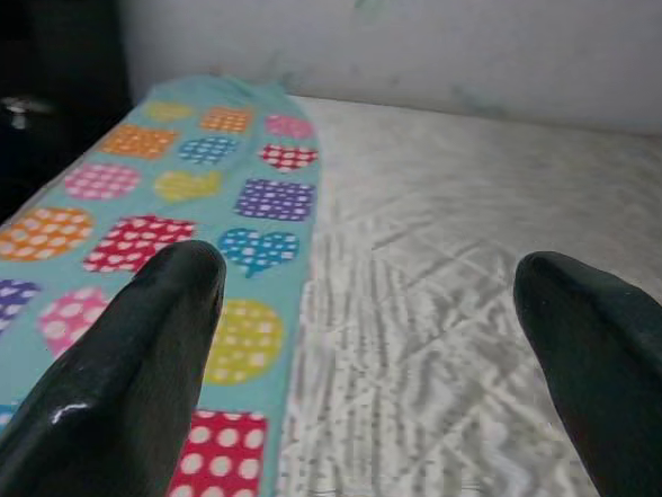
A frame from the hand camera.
1. Tell me if the blanket located at <167, 186> is farther away than the point at <439, 178>. Reply YES or NO.
NO
2. Judging from the image, how far is the blanket located at <167, 186> from the point at <508, 180>? (Unit: centimetres) Just the number.
70.3
3. How do the point at <184, 484> and the point at <508, 180> compare, which is closer to the camera?
point at <184, 484>
4. Does the point at <334, 356> fall at a range of less than 30 cm from the camera? Reply YES or NO.
NO
5. checking depth order, the point at <339, 435> or the point at <376, 172> nearer the camera?
point at <339, 435>
6. distance camera the point at <508, 223>
(Unit: centimetres) Just the number.
84.0
